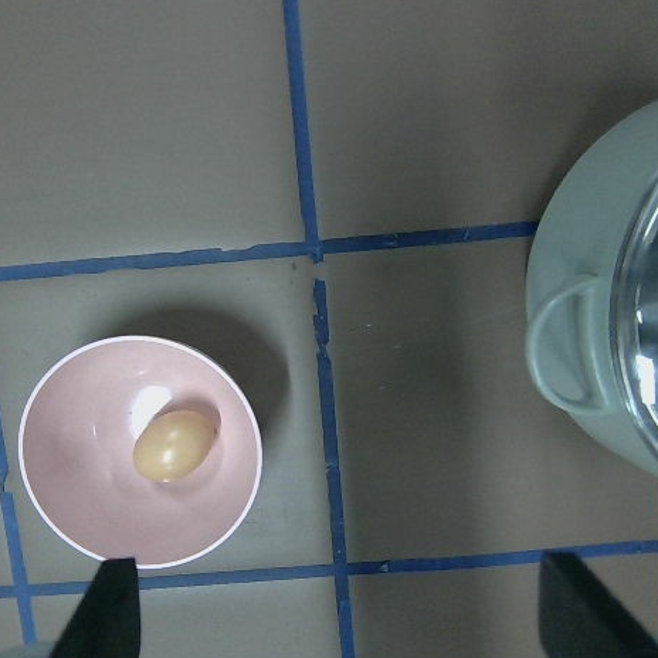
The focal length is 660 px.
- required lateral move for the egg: left
